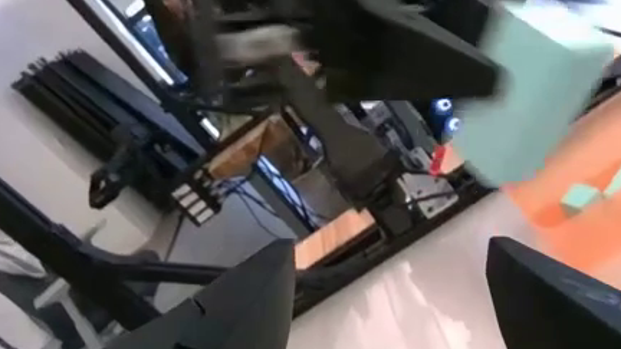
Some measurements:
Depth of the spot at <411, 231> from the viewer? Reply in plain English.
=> The z-distance from the camera to the spot at <411, 231> is 62.3 centimeters.
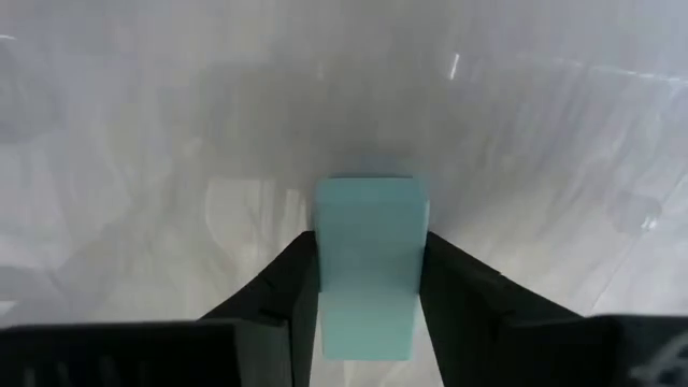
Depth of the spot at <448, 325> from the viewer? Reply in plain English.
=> The z-distance from the camera to the spot at <448, 325> is 8.0 centimeters.
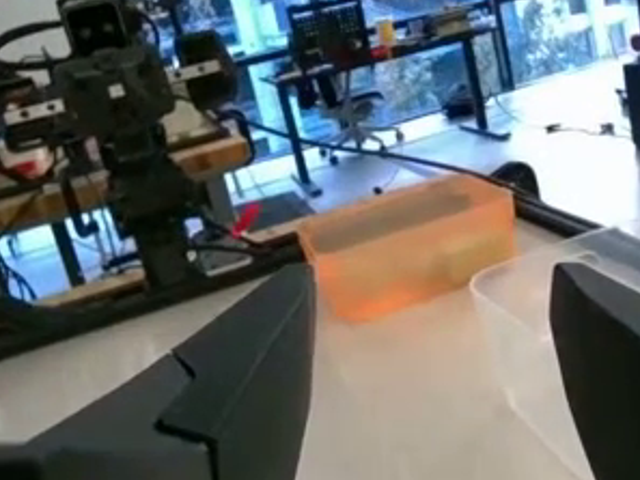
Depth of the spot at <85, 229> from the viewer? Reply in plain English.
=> The z-distance from the camera to the spot at <85, 229> is 178.6 centimeters.
